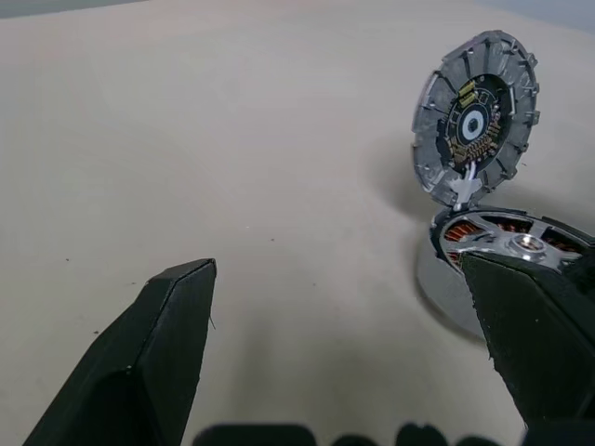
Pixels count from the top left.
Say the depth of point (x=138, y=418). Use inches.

Close to 2.4 inches.

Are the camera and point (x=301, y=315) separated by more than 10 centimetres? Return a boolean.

True

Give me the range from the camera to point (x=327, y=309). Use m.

It's roughly 0.175 metres from the lens.

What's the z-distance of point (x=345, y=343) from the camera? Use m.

That's 0.162 metres.

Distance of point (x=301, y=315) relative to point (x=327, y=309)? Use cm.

Roughly 1.3 centimetres.

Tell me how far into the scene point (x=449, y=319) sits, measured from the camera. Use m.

The camera is 0.175 metres from point (x=449, y=319).

